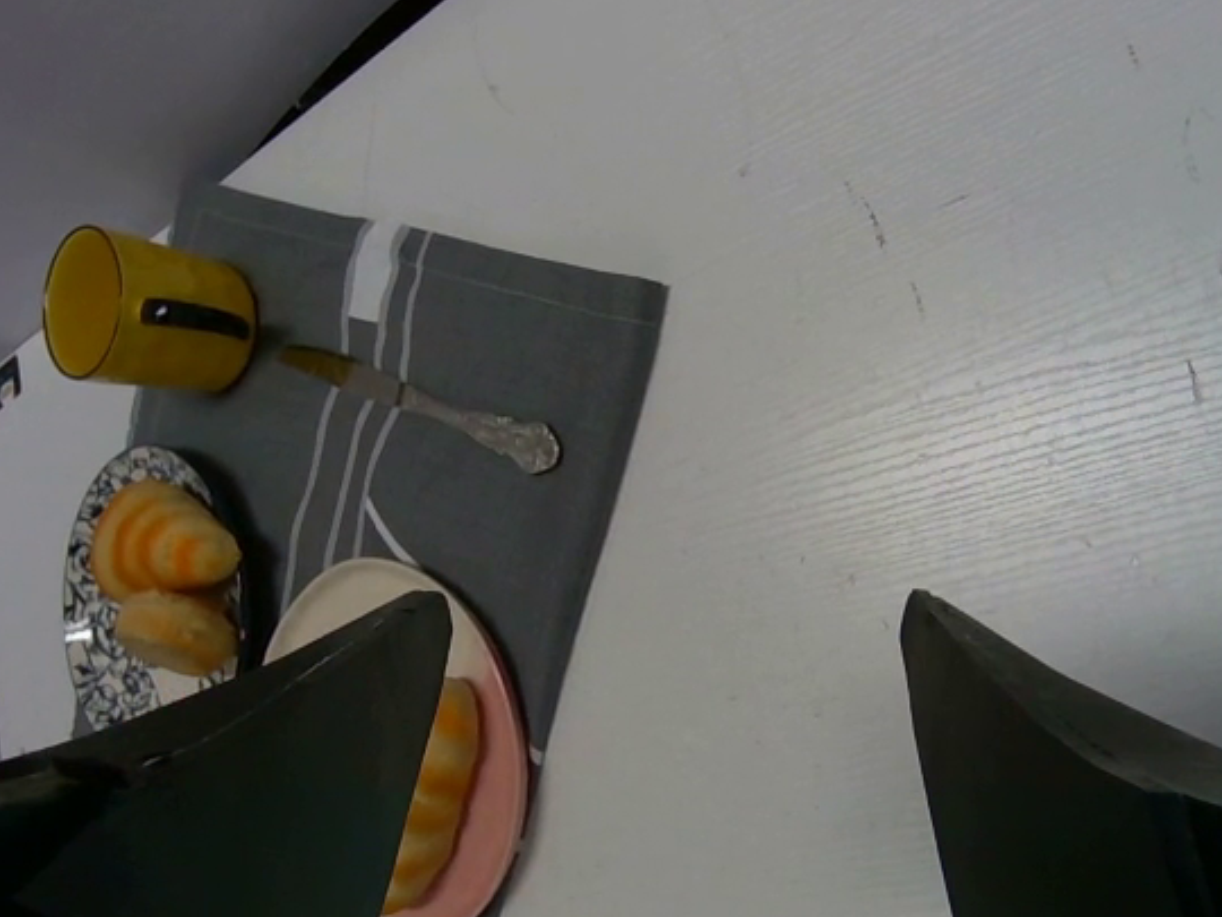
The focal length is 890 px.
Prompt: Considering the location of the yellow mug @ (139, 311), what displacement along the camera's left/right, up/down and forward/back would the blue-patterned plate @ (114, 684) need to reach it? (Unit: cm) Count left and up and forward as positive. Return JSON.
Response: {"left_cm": -9.6, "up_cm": 23.2, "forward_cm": -12.0}

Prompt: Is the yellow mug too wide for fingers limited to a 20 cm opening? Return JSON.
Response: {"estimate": false}

